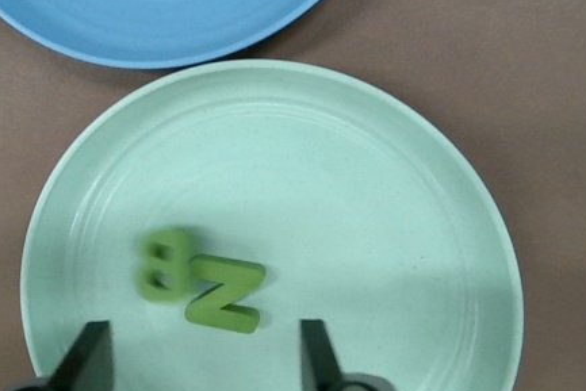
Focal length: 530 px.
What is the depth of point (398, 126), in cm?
19.8
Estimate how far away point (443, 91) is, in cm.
21.3
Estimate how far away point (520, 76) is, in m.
0.208
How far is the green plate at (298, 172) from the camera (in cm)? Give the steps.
Physical size ~ 19.4 cm
Opposite edges: (25, 329), (490, 198)
Size in the image = sqrt((490 - 25)**2 + (329 - 198)**2) = 483 px
Depth = focal length * physical size / size in the image = 530 * 19.4 / 483 = 21.3 cm
